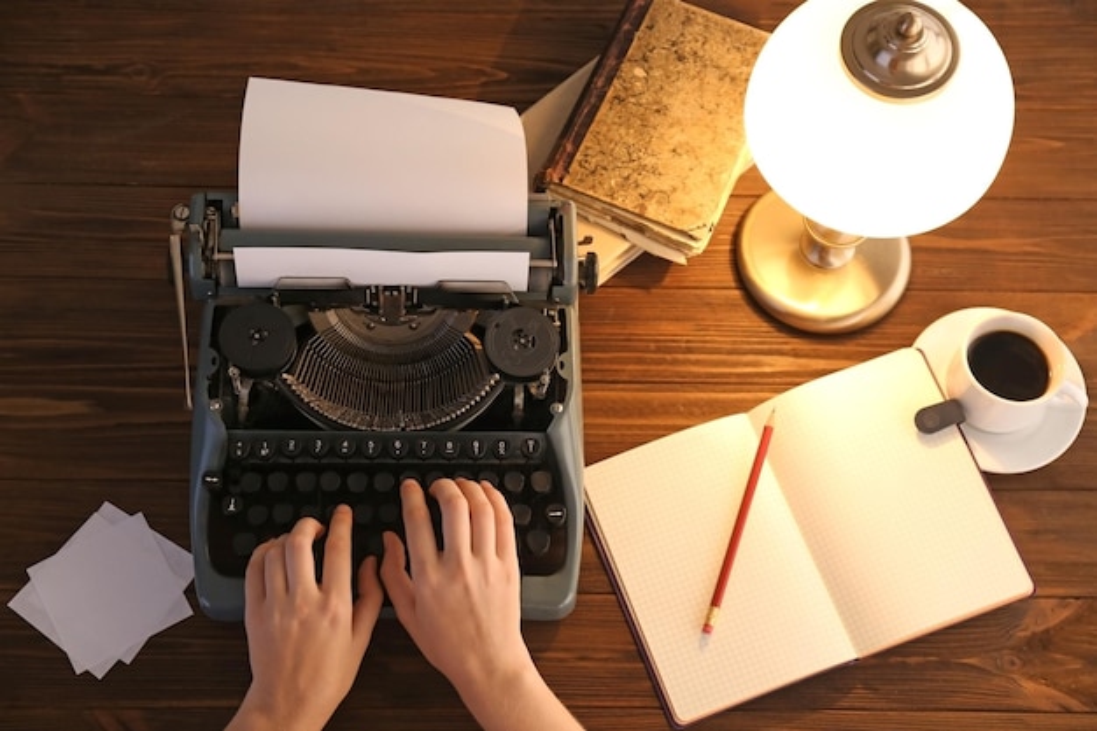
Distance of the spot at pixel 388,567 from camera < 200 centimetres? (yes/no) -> yes
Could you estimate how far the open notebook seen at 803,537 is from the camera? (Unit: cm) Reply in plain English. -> The open notebook seen at 803,537 lies at roughly 148.7 centimetres from the camera.
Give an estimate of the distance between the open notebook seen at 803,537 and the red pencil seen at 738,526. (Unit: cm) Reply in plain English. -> The vector from the open notebook seen at 803,537 to the red pencil seen at 738,526 has a length of 5.3 centimetres.
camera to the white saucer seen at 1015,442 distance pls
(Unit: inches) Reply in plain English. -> In this image, the depth of the white saucer seen at 1015,442 is roughly 59.5 inches.
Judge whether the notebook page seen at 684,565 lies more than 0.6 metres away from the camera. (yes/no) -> yes
